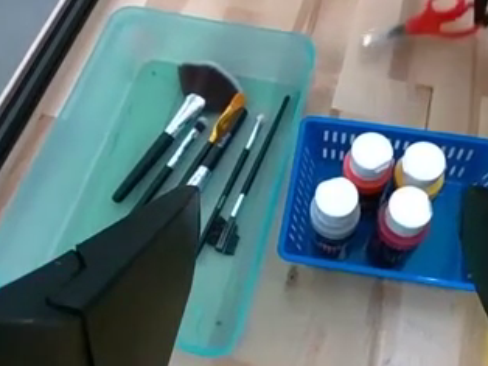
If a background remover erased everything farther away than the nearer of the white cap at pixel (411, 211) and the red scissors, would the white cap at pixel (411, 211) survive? yes
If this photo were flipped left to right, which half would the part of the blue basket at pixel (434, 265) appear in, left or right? left
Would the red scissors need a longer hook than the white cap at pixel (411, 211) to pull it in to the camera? yes
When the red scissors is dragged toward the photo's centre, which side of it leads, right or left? left
